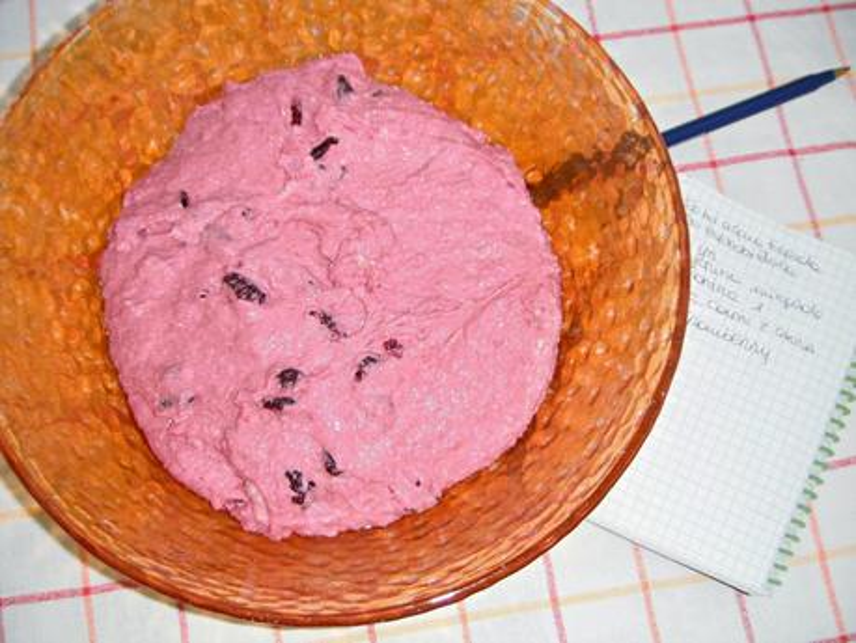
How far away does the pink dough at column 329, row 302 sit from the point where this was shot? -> The camera is 0.504 metres from the pink dough at column 329, row 302.
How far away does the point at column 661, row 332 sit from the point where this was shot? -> The camera is 0.502 metres from the point at column 661, row 332.
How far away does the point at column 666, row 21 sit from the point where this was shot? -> The camera is 0.632 metres from the point at column 666, row 21.
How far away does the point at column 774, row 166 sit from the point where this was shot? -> The camera is 0.614 metres from the point at column 774, row 166.
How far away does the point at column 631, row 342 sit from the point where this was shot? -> The camera is 0.514 metres from the point at column 631, row 342.
